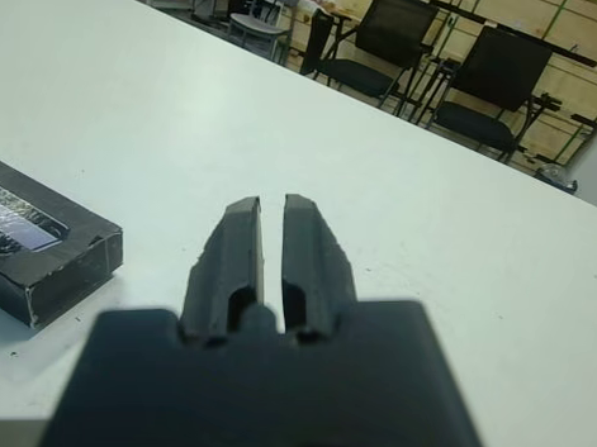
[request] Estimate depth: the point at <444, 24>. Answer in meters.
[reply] ~2.751m
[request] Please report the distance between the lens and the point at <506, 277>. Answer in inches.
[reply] ~13.3in
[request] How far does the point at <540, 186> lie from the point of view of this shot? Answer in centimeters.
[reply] ~56.9cm
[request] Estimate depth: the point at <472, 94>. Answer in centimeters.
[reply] ~248.9cm
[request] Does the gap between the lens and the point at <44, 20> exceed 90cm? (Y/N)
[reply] N
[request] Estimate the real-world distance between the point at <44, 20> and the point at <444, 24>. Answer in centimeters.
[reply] ~289.7cm
